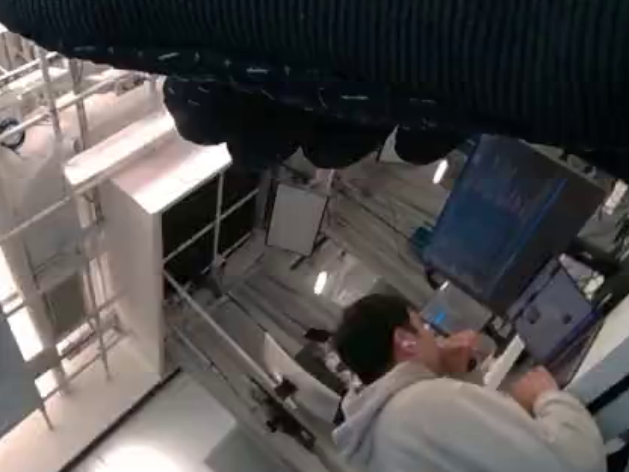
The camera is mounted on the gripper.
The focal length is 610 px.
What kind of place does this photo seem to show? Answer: It shows an indoor workspace or lab with metal frames and equipment, seen at a tilted angle.
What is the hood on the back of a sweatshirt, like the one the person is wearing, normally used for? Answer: It is pulled up over the head for warmth or to keep off wind and rain.
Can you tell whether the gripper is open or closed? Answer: No, that isn't clear from this view.
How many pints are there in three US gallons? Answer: 24 pints
How far back from the lens is pixel (452, 466) (centimeters)? Answer: 107.4
Not the pixel distance, the real one: how far is pixel (384, 437) from the spot @ (461, 439) (centimeters)? Answer: 14.6
depth of the spot @ (461, 439)
Give it in centimeters. Answer: 105.8
